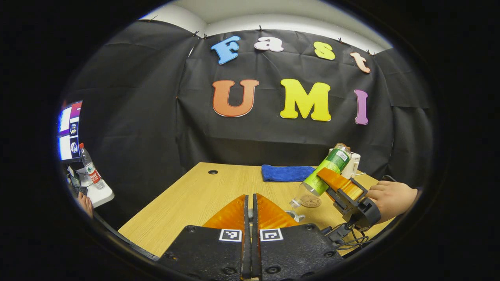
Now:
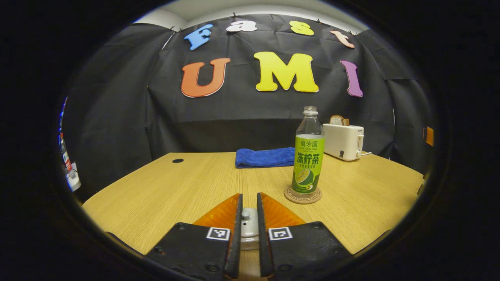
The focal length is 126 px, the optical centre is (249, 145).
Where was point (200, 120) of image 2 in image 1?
[231, 137]
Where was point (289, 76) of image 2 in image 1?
[308, 105]
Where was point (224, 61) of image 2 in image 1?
[253, 83]
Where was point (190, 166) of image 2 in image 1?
[226, 178]
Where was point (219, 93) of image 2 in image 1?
[249, 116]
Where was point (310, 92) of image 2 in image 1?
[324, 121]
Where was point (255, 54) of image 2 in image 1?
[281, 81]
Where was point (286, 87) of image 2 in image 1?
[304, 116]
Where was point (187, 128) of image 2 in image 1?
[218, 143]
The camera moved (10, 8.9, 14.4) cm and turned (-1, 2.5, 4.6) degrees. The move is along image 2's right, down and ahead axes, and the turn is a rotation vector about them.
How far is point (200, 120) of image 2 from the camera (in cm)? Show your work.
In image 1: (231, 137)
Lens distortion: too large to triangulate
Estimated depth ≈ 58.9 cm
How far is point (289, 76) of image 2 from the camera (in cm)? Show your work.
In image 1: (308, 105)
Lens distortion: too large to triangulate
Estimated depth ≈ 52.3 cm
